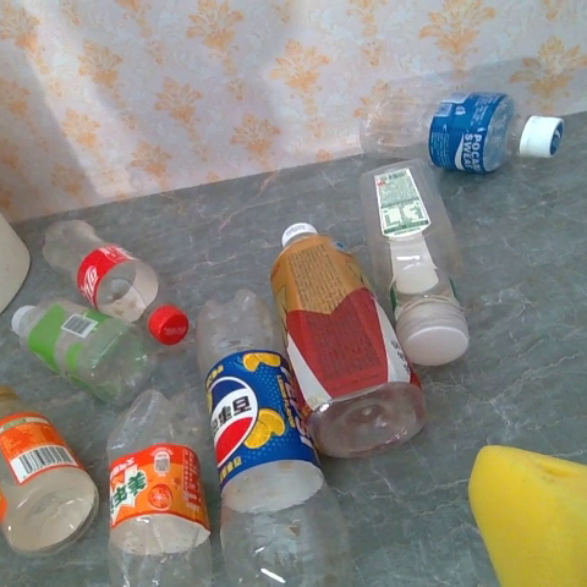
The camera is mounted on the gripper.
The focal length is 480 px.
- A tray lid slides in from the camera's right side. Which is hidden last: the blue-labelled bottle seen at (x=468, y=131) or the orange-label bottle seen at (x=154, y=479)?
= the orange-label bottle
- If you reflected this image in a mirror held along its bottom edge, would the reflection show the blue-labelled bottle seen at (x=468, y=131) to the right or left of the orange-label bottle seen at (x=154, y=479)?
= right
